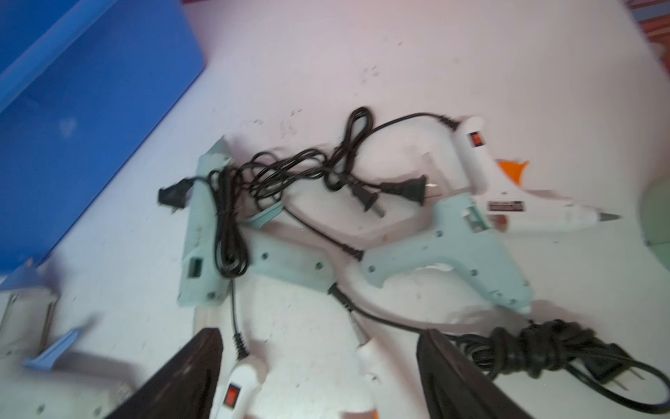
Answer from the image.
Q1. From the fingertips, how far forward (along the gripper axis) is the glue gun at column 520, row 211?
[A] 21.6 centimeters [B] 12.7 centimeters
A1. [B]

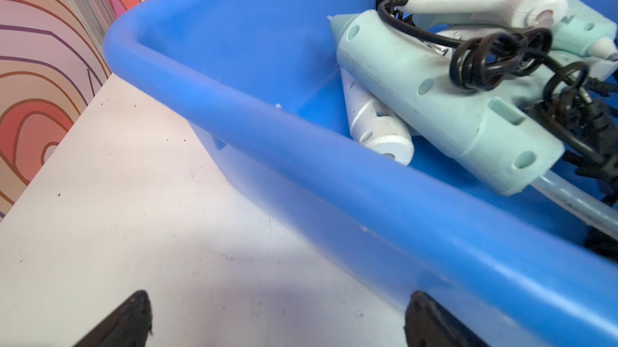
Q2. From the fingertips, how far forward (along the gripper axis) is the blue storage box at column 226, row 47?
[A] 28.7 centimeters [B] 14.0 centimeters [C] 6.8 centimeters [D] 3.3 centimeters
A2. [B]

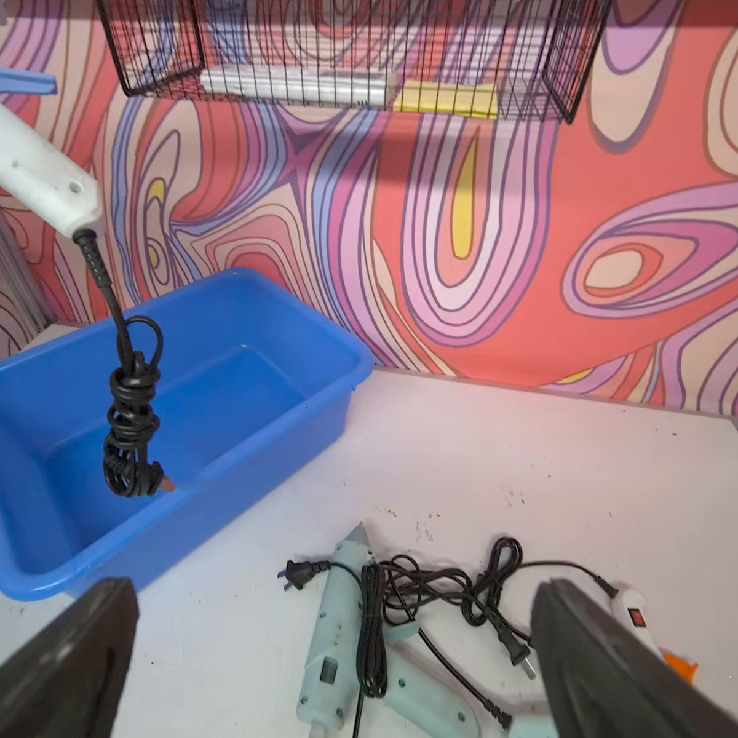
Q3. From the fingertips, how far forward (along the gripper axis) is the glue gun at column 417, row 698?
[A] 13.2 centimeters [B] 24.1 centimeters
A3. [A]

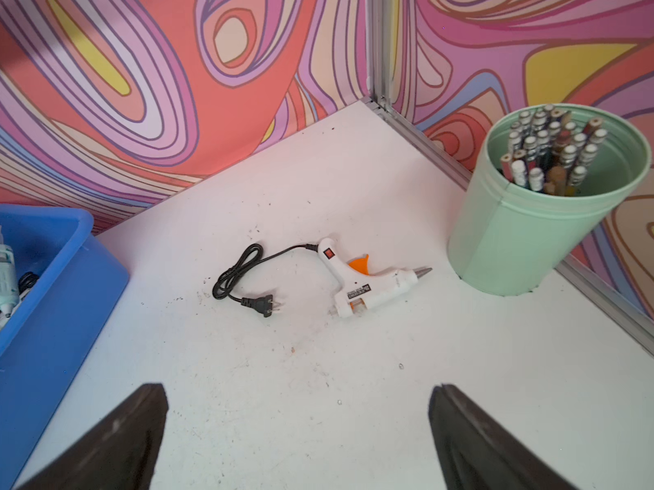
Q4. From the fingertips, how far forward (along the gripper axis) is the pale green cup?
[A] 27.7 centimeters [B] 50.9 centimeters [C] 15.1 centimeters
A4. [C]

